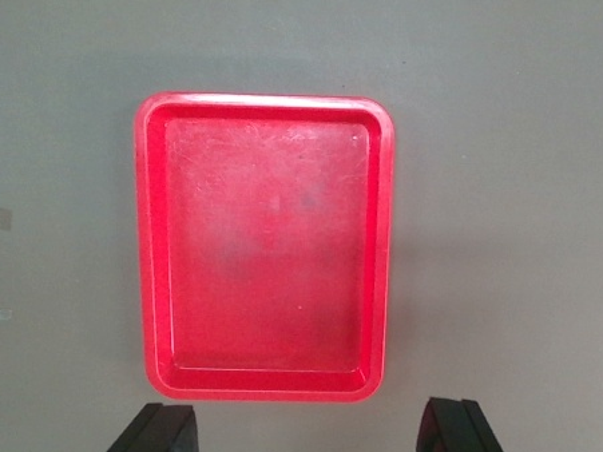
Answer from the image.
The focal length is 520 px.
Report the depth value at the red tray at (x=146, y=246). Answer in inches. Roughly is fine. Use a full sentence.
The red tray at (x=146, y=246) appears at a camera distance of 22 in.

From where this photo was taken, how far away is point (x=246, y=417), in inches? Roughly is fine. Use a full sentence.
From where the picture was taken, point (x=246, y=417) is about 24 in away.

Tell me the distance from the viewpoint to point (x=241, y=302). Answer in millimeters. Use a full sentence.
Along the camera's viewing axis, point (x=241, y=302) is 595 mm out.

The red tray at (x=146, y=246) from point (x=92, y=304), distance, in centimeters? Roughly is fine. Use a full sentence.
In the real scene, the red tray at (x=146, y=246) and point (x=92, y=304) are separated by 11 cm, point to point.

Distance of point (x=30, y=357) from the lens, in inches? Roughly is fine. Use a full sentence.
From the viewpoint of this photo, point (x=30, y=357) is 25 in away.

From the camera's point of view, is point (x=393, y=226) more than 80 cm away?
no

